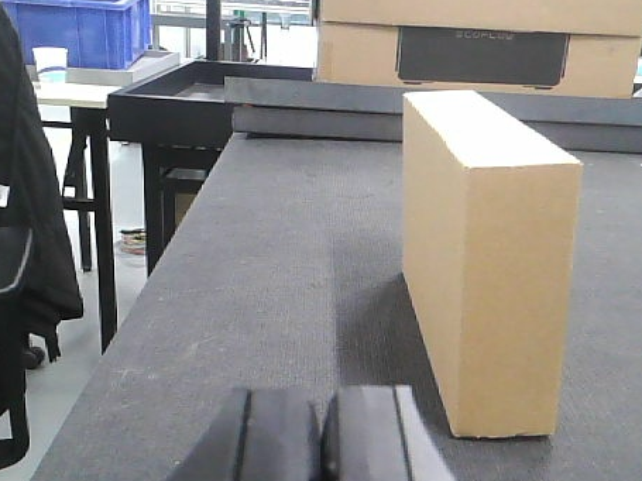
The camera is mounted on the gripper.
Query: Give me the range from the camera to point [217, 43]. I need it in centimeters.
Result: 198.0 centimeters.
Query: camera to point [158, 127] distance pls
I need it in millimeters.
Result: 1471 millimeters.
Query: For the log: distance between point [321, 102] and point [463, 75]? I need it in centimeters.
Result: 21.6 centimeters.
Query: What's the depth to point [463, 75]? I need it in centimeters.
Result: 103.6 centimeters.
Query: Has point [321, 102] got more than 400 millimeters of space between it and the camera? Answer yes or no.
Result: Yes.
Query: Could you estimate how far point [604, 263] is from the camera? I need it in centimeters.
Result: 63.9 centimeters.
